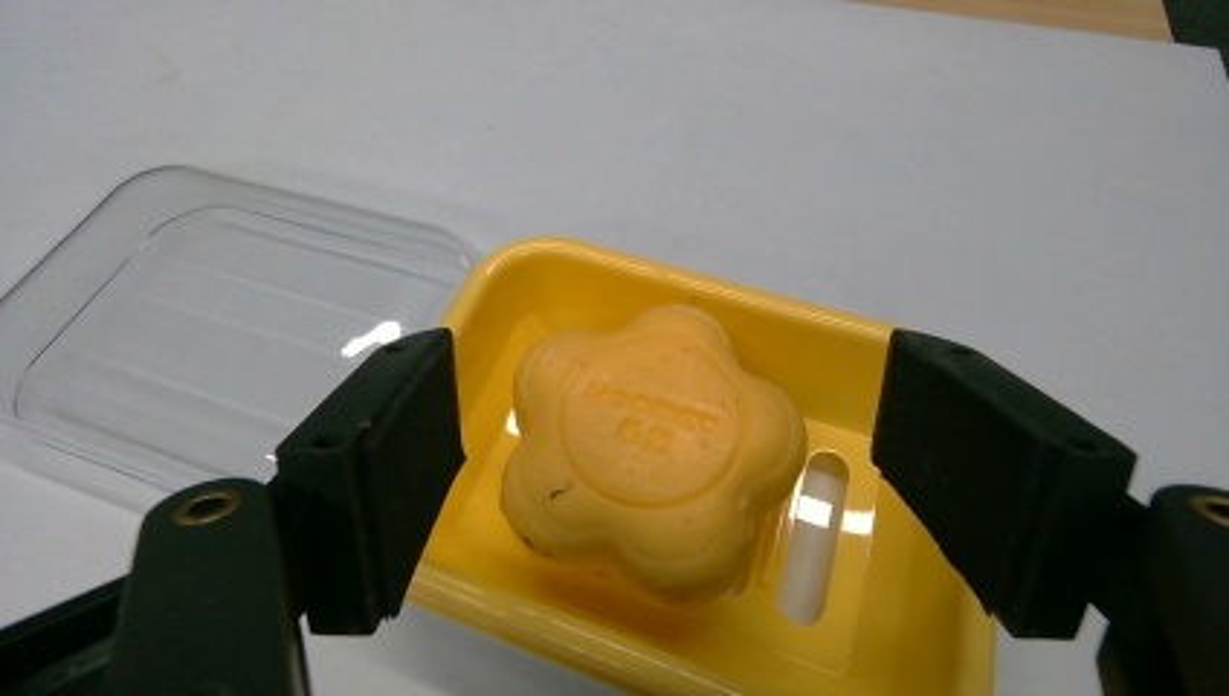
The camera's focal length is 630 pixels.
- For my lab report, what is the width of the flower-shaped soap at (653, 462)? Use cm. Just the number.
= 6.0
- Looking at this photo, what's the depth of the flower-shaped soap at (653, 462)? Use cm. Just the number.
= 12.1
